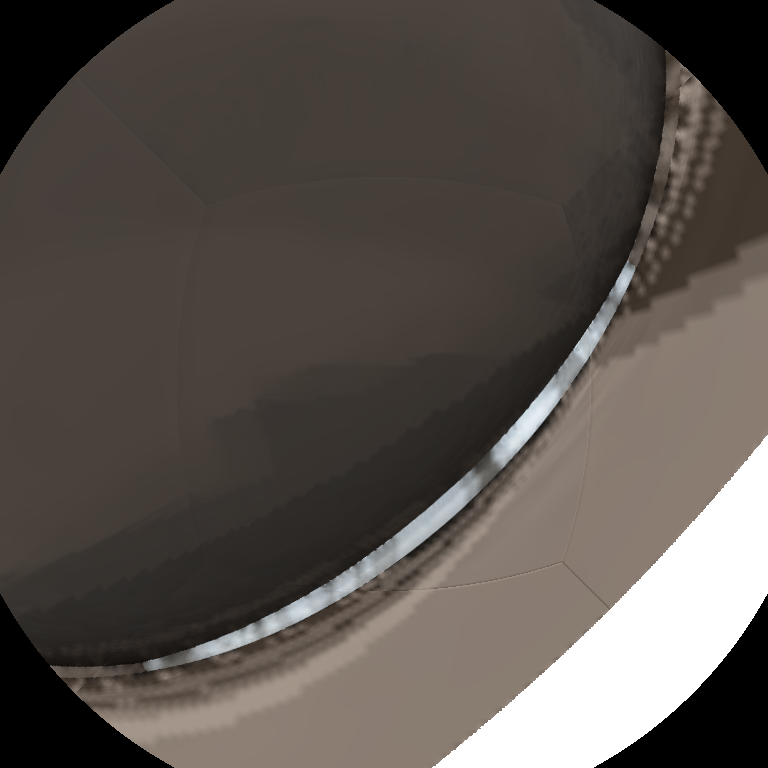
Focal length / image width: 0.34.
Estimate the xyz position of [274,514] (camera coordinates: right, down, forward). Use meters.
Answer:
(-0.073, 0.087, 0.150)

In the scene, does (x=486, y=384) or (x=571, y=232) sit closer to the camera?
(x=571, y=232)

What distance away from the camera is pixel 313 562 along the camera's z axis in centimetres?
33.8

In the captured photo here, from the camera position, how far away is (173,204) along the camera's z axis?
3.4cm

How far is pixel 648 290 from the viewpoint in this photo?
0.080 meters

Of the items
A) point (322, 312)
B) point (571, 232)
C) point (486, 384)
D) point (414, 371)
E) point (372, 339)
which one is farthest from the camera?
point (486, 384)

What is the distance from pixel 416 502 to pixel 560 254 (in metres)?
0.508

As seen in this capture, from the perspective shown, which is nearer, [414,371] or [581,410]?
[581,410]

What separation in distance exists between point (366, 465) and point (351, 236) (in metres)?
0.160

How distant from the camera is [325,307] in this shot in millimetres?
81

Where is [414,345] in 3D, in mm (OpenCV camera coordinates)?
(15, -19, 128)

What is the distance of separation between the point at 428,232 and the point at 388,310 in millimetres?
34

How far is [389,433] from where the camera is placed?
0.178m

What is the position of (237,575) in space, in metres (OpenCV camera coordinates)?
(-0.149, 0.195, 0.189)

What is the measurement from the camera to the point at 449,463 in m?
0.438

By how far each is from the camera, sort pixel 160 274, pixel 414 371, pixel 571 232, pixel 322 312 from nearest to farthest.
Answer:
pixel 160 274, pixel 322 312, pixel 414 371, pixel 571 232

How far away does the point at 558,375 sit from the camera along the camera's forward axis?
3.048 ft

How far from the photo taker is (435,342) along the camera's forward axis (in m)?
0.139

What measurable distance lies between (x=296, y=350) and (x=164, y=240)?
0.055m

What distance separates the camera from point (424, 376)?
0.513 ft

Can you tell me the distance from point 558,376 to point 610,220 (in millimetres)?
799

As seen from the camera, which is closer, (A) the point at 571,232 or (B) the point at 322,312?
(B) the point at 322,312

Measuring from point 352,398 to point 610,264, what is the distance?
810 mm
